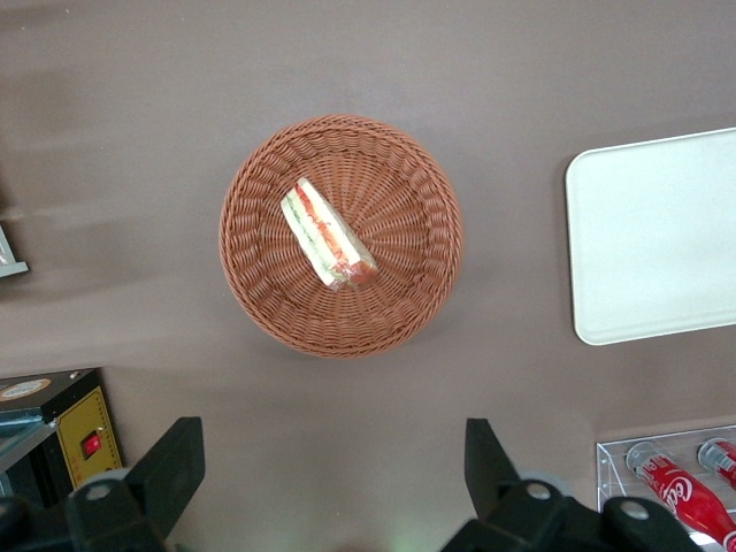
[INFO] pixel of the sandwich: 328,235
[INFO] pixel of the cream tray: 656,235
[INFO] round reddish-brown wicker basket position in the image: 253,288
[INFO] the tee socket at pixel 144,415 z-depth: Tee socket not found
